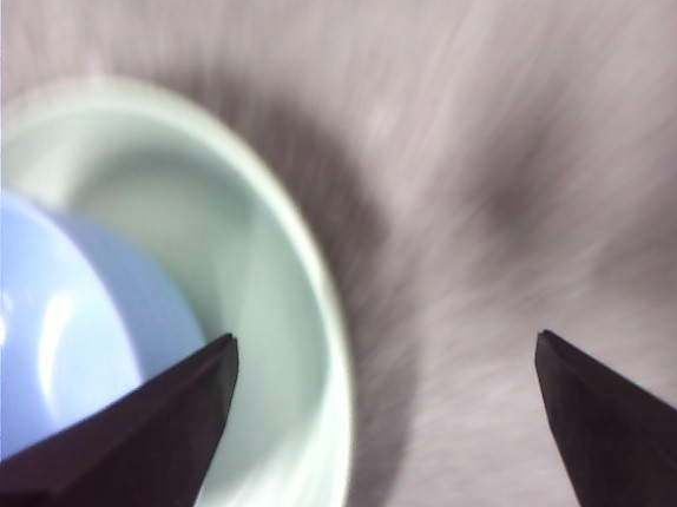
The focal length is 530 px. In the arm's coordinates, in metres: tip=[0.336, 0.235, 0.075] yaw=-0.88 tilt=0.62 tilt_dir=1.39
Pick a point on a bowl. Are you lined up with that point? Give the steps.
Bowl: at (83, 330)
Going straight down, the gripper lands at: (446, 332)
Error right in the image ≈ -0.135 m
Error up in the image ≈ -0.005 m
Image right, in the arm's axes = (cos(yaw), sin(yaw)) = (cos(-0.88), sin(-0.88)) = (0.637, -0.771)
Image up, in the arm's axes = (-sin(yaw), cos(yaw)) = (0.771, 0.637)
Move = error right · image right + error up · image up = -0.135 · (0.637, -0.771) + (-0.005) · (0.771, 0.637) = (-0.090, 0.101) m
Goal = tip + move = (0.336, 0.235) + (-0.090, 0.101) = (0.246, 0.336) m
Distance to move = √((-0.090)² + 0.101²) = 0.135 m
Lined up (within 0.02 m)? 0.135 ≥ 0.02, so no
